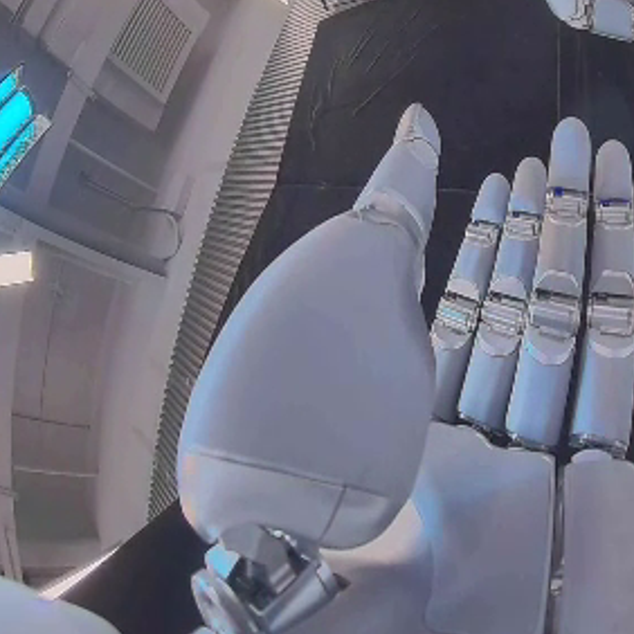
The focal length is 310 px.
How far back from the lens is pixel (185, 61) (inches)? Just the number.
72.8
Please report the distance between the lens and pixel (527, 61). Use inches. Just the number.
22.2
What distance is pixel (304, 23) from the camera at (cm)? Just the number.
140.8
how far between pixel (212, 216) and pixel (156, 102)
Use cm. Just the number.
94.4
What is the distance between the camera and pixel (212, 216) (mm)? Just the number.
1610
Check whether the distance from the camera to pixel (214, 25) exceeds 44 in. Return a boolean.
true
